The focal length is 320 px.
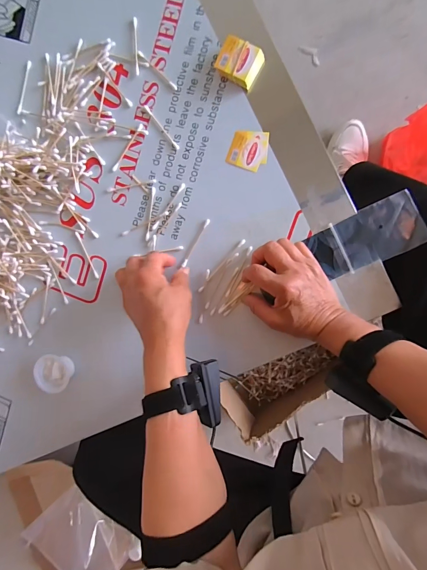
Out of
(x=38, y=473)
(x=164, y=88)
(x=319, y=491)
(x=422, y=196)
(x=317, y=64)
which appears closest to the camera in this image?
(x=319, y=491)

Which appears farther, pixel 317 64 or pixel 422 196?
pixel 317 64

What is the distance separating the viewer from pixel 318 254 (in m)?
0.404

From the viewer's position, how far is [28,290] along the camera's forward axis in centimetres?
47.0

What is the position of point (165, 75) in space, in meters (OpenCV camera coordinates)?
(-0.062, -0.275, 0.416)

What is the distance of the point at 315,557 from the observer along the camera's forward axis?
206 mm

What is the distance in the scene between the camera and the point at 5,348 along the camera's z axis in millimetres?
493

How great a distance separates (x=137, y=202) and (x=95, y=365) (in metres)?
0.248

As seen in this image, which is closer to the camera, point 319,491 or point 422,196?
point 319,491

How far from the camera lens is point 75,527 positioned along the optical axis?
88.0 centimetres

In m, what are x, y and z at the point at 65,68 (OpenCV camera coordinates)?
(-0.202, -0.296, 0.432)

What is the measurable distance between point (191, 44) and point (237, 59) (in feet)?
0.243

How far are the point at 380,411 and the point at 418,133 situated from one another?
0.525 meters

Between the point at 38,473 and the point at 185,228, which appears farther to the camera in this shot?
the point at 38,473

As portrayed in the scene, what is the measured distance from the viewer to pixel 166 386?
1.067 feet

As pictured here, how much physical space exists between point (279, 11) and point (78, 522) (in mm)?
1465

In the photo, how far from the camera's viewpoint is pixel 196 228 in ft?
1.408

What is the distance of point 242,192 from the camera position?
0.415 m

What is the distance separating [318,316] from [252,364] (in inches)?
4.76

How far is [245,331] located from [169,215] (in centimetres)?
18.7

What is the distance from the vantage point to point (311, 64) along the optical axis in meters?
0.800

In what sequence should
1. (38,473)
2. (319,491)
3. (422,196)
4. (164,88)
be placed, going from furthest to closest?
(38,473) → (164,88) → (422,196) → (319,491)

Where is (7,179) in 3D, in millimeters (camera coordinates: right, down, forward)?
(-284, -146, 437)
